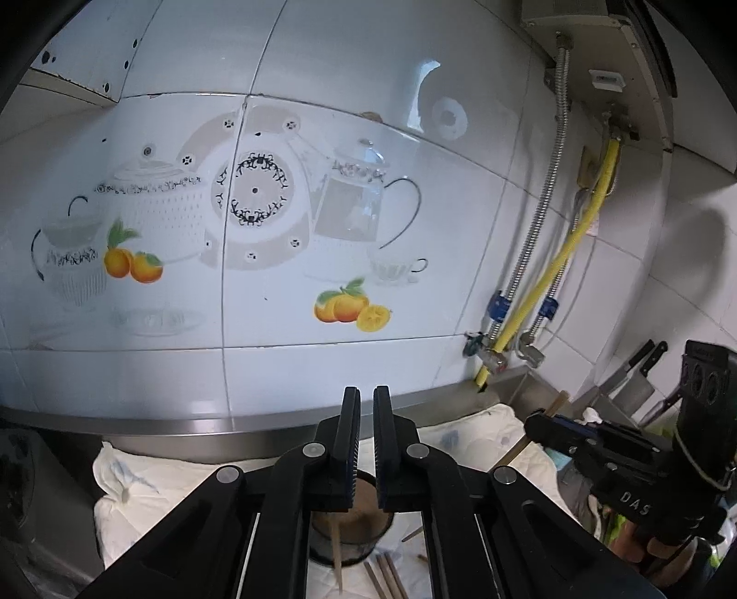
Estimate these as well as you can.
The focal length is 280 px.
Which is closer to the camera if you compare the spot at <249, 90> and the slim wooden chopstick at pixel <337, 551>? The spot at <249, 90>
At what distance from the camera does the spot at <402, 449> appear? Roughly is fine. About 0.08 m
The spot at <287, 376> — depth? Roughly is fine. About 0.33 m
